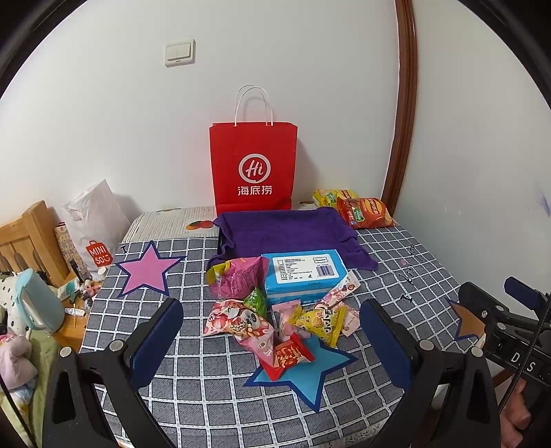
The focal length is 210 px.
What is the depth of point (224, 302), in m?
0.355
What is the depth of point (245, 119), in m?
0.559
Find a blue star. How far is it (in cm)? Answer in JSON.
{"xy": [305, 378], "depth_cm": 25.7}
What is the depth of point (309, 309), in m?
0.365
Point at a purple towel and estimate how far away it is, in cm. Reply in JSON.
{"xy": [247, 234], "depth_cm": 55.1}
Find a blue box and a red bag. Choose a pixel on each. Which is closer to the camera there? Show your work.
Blue box: at (305, 276), depth ≈ 36.3 cm
Red bag: at (253, 156), depth ≈ 51.5 cm
Comparison: 36.3 < 51.5
Answer: blue box
